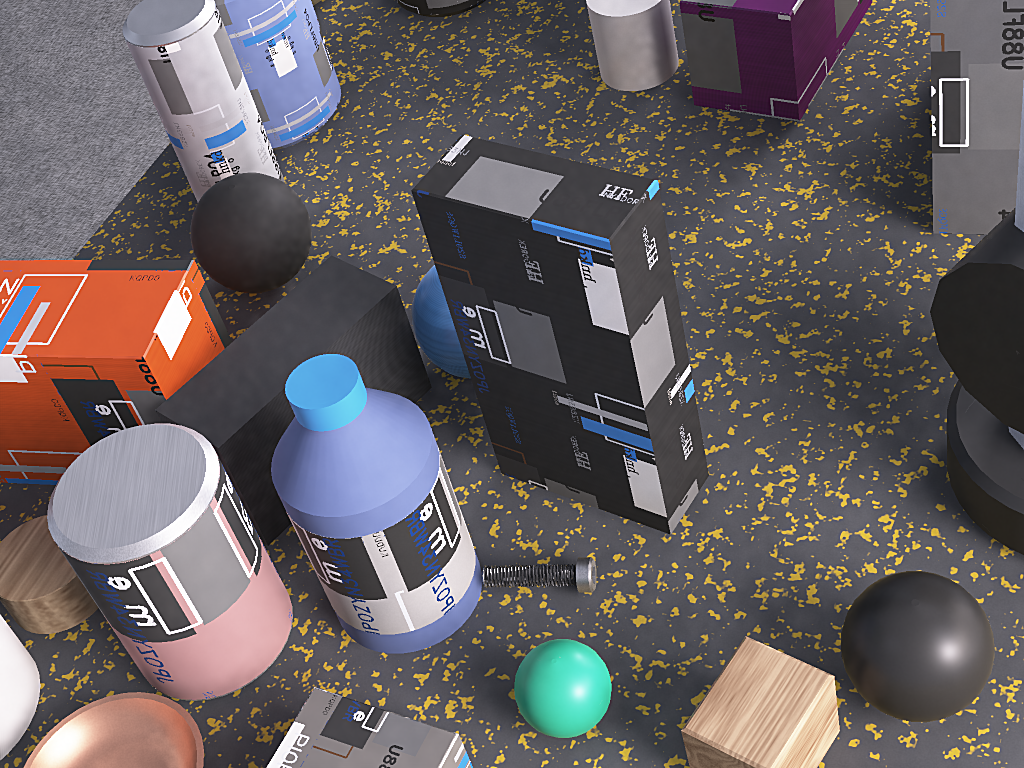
Operator: Identify whichever of the ball at pixel 562,688 and pixel 2,257 lies farther from the camera.
Robot: Pixel 2,257
Operator: What's the length of the vector from pixel 3,26 to the cylinder at pixel 40,581? No need to be exact.
Robot: About 237 cm
Operator: Can you tell me which is farther away, the cylinder at pixel 40,581 or pixel 530,716?
Robot: The cylinder at pixel 40,581
Operator: Camera-to-pixel 360,54 range? No need to be exact.
Robot: About 103 cm
